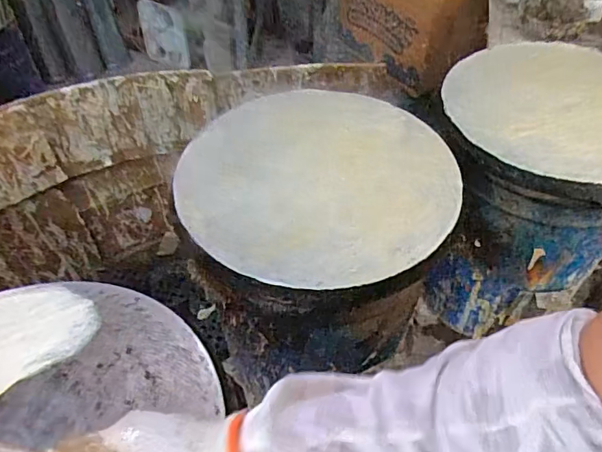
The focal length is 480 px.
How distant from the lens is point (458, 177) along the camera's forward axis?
2.220ft

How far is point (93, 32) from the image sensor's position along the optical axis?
2.319 meters

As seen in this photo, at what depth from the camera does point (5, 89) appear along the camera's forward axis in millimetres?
2064

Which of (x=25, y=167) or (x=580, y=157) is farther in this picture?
(x=25, y=167)

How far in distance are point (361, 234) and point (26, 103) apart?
75.0cm

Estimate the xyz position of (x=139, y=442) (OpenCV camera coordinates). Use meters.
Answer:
(-0.117, 0.158, 0.359)

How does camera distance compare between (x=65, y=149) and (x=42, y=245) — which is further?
(x=42, y=245)

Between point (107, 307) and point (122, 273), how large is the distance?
0.878 meters

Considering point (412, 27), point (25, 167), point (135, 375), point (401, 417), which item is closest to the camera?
point (401, 417)

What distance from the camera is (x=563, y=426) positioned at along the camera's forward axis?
0.273 metres

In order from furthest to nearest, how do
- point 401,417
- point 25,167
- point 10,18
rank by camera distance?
point 10,18 → point 25,167 → point 401,417

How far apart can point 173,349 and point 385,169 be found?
35.9cm

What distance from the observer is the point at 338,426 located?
1.085ft

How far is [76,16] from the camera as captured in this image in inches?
87.90

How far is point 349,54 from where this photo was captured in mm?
1714

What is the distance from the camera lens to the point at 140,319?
0.551m

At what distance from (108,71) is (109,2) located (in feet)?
1.022

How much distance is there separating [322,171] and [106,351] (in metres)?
0.337

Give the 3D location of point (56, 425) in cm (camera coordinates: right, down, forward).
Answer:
(-22.8, 18.7, 46.9)

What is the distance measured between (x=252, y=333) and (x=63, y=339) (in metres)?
0.254

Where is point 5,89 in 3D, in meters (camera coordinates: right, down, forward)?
(-1.195, -0.554, 2.063)

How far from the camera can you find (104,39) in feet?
7.748

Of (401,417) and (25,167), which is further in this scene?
(25,167)
